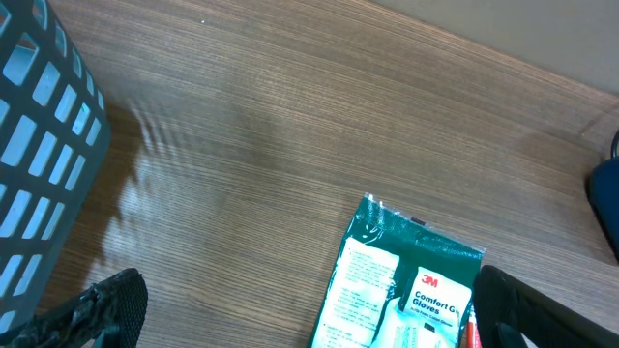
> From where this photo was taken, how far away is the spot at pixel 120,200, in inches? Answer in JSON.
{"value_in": 11.0}
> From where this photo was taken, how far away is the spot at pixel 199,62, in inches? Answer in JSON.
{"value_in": 13.1}
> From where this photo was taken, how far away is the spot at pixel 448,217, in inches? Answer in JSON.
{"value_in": 13.0}
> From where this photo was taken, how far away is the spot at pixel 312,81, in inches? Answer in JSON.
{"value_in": 13.7}
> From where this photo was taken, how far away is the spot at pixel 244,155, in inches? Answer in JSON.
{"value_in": 12.3}
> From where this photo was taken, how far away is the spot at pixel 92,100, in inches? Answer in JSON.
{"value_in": 9.0}
